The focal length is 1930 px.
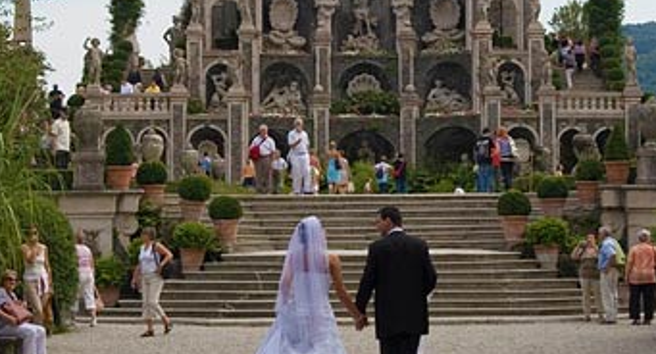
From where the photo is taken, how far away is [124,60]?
215ft

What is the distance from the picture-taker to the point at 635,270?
26.4 meters

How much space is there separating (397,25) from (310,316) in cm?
5213

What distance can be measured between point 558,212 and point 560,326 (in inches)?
275

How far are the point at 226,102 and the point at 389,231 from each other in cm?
4632

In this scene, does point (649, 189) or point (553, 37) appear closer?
point (649, 189)

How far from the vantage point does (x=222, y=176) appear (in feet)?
175

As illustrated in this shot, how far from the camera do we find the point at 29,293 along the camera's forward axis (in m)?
21.8

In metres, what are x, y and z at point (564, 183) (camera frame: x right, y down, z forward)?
(4.12, 0.12, 33.56)

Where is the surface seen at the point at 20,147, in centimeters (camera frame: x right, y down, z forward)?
(-352, -34, 2223)

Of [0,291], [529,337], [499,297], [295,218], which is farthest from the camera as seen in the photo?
[295,218]

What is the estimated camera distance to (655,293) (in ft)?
89.8

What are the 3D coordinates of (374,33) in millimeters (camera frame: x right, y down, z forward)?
(1594, -4953, 66685)

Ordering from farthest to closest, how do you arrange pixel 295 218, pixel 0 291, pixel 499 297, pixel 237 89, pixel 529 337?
pixel 237 89, pixel 295 218, pixel 499 297, pixel 529 337, pixel 0 291

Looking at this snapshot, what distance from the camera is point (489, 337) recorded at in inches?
958

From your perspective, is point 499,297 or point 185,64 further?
point 185,64

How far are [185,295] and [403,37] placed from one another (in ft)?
119

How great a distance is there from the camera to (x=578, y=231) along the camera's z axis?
32.4m

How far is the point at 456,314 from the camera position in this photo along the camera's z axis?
2786 centimetres

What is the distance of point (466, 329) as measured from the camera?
2583 cm

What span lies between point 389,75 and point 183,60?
23.0 feet

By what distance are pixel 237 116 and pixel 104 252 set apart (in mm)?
29105

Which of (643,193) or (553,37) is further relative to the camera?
(553,37)
